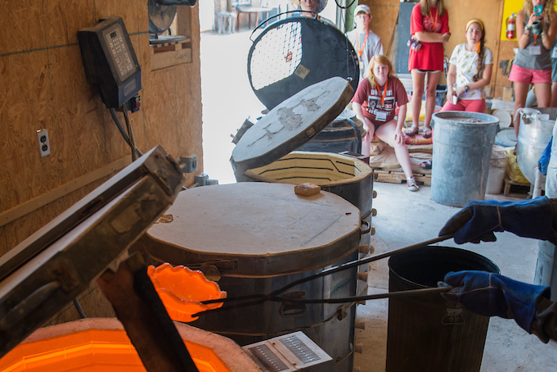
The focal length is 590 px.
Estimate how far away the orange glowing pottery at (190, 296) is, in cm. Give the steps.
Edges: (164, 262), (194, 320)
True span ≈ 22.7 cm
Apparent span = √((194 − 164)² + (320 − 262)²) = 65 px
Depth = focal length × true span / apparent span = 590 × 22.7 / 65 = 206.0 cm
